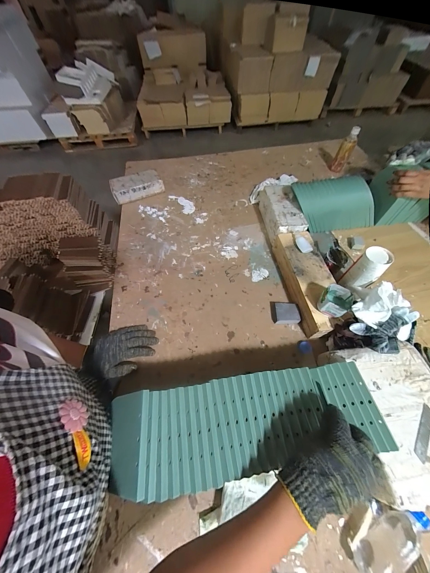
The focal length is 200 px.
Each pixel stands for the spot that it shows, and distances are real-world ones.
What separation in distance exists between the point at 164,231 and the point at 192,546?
0.782 m

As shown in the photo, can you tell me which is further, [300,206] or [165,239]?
[165,239]

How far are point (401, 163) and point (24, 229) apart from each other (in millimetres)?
2103

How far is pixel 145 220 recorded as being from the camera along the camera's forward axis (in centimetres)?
81.0

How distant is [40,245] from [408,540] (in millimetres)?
2141

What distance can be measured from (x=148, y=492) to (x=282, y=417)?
0.240m

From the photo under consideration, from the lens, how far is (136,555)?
34.8 cm

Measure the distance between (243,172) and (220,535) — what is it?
3.652 ft

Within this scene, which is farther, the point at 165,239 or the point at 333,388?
the point at 165,239

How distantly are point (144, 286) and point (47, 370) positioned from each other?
1.307ft

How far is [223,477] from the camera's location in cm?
31.0

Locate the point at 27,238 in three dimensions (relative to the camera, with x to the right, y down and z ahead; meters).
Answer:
(-1.373, -0.353, 1.425)

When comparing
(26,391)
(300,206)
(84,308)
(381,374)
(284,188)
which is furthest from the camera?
(84,308)

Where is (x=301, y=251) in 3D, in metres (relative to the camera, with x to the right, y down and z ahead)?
(0.271, -0.110, 0.617)

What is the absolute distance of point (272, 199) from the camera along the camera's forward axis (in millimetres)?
706

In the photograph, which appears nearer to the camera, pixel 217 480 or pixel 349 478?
pixel 349 478

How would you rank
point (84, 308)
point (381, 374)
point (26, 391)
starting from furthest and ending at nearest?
point (84, 308), point (381, 374), point (26, 391)

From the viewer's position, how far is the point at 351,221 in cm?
74.3

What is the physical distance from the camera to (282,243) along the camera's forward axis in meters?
0.648

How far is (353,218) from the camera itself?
0.735m

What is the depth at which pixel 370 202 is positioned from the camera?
2.240 feet

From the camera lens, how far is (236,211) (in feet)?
2.727

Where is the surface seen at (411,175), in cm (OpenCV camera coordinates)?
(61.5, -34.8, 61.3)
